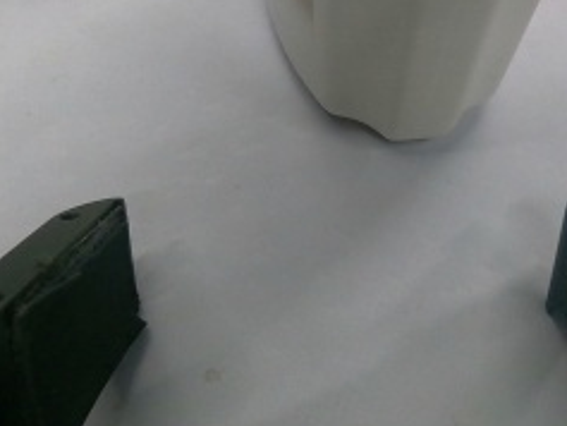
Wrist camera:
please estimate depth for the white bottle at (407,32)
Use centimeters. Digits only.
9.1

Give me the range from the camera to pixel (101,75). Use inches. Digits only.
5.1

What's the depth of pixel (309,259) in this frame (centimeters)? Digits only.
10.6

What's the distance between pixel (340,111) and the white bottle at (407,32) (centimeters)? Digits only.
2.8

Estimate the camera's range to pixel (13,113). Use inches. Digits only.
4.9

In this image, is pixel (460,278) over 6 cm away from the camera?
yes

